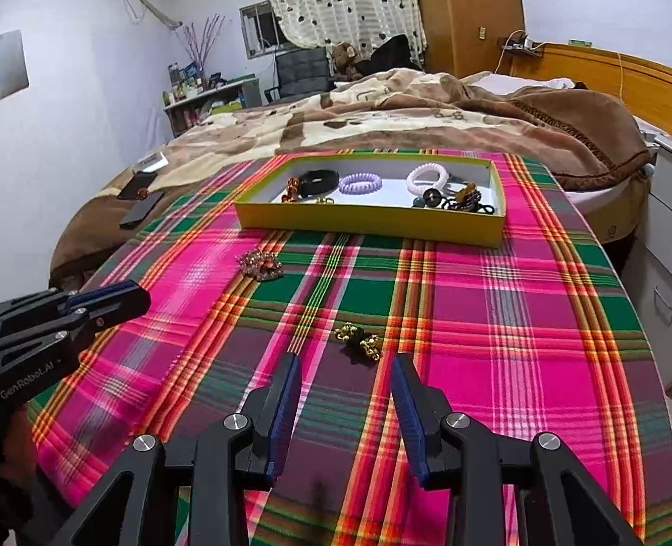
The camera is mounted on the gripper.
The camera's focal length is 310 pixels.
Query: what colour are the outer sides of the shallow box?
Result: yellow-green
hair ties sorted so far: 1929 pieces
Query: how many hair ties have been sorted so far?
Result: 1929 pieces
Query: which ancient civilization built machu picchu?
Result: the inca
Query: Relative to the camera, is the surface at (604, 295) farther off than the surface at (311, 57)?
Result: Nope.
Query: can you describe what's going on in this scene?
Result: a gripper is held over a table covered in a bright plaid cloth, with a couple of small beaded hair accessories lying on it and a shallow box of hair ties further back. another gripper pokes in from the left. behind the table there's a bed with brown and cream blankets, plus a chair and a cluttered desk by the window.
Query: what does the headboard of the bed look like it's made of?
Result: it looks like it's made of wood.
